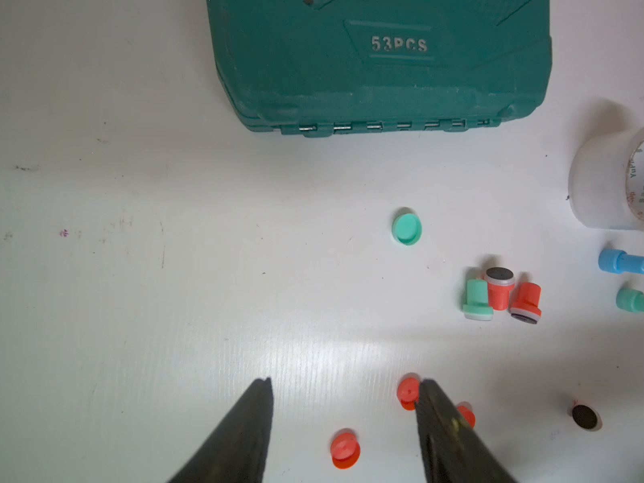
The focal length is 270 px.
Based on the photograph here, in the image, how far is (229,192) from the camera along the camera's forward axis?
0.684 feet

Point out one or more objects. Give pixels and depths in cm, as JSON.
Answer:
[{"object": "toolbox", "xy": [378, 62], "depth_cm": 16.7}]

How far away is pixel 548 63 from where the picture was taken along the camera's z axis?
19.1cm

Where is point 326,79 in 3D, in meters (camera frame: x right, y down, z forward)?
(0.003, -0.091, 0.162)

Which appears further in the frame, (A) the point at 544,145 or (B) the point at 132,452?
(A) the point at 544,145

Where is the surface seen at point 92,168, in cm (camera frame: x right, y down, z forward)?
(-14.9, -4.5, 19.2)

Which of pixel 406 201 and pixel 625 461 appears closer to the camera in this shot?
pixel 406 201

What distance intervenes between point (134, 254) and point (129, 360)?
71mm

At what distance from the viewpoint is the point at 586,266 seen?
0.29 m

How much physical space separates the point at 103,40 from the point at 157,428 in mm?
254

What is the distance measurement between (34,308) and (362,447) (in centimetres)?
26.9

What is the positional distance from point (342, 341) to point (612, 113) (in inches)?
15.10

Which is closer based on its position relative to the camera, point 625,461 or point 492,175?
point 492,175

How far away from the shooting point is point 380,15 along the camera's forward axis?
16.5 centimetres

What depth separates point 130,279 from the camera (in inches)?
7.93

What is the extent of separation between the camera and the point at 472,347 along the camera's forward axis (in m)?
0.27

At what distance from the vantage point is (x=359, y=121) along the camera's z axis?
0.622 ft

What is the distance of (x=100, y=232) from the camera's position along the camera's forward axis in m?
0.20
